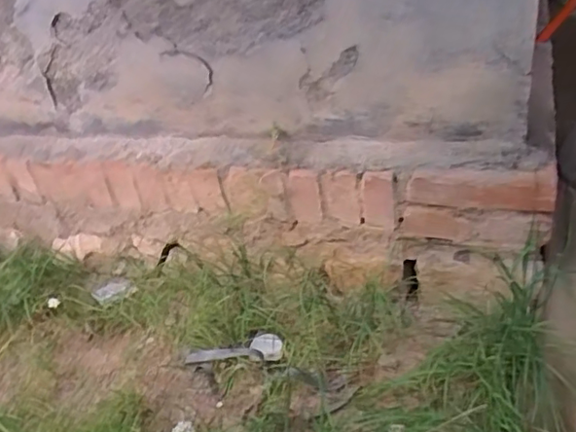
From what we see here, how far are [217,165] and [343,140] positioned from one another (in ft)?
0.785

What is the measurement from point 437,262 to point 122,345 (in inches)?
24.16

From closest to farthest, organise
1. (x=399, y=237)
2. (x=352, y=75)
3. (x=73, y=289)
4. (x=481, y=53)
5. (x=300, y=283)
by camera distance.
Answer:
(x=481, y=53)
(x=352, y=75)
(x=399, y=237)
(x=300, y=283)
(x=73, y=289)

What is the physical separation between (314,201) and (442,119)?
0.260 meters

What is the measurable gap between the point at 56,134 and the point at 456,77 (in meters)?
0.806

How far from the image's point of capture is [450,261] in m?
1.018

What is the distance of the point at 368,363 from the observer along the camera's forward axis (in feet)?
3.336

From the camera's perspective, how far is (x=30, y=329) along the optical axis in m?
1.187

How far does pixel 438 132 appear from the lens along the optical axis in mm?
936

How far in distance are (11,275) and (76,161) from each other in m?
0.297

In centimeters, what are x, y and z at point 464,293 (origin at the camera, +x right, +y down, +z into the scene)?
(30.1, 13.2, 103.0)

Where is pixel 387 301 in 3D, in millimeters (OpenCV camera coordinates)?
(177, 151, 1073)

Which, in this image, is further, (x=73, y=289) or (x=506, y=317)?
(x=73, y=289)

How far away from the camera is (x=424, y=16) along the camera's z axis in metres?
0.828

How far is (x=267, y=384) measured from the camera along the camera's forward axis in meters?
1.003

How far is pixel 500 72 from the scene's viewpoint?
2.816 feet

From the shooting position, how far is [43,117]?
123.7cm

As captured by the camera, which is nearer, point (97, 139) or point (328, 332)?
point (328, 332)

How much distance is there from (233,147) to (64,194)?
412 millimetres

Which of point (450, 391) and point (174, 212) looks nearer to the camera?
point (450, 391)

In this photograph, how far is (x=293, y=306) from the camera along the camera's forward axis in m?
1.080

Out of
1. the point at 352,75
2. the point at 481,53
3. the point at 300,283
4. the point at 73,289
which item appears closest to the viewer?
the point at 481,53

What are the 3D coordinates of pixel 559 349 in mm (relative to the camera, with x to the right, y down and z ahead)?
(395, 194, 874)
